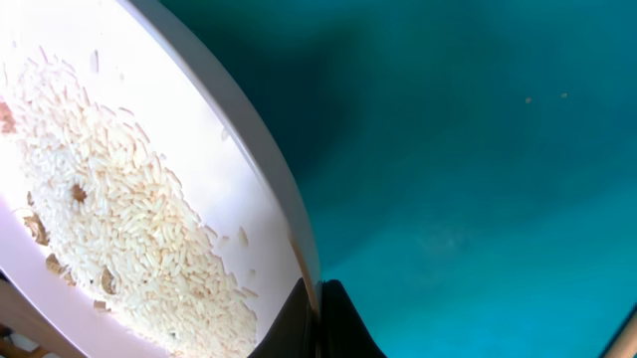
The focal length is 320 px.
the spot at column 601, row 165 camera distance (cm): 12.5
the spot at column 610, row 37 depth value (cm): 11.0
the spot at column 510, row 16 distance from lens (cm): 11.8
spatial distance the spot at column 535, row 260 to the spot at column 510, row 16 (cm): 10.7
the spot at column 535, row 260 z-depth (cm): 14.9
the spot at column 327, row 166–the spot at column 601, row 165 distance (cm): 11.5
